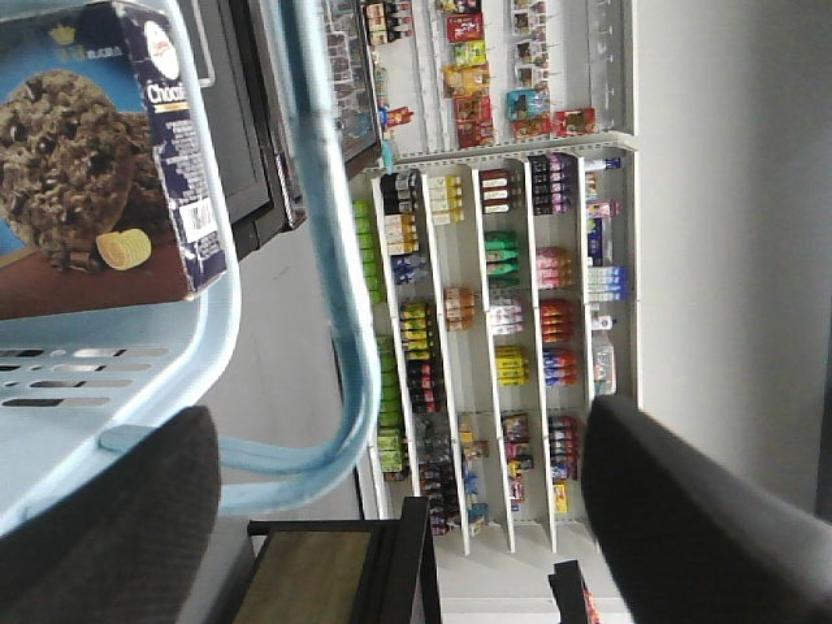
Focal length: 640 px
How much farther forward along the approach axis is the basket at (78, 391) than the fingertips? 12.6 cm or so.
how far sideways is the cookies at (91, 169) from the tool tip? About 12.5 cm left.
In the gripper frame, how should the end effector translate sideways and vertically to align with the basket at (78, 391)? It's 12.7 cm left and 6.3 cm down.
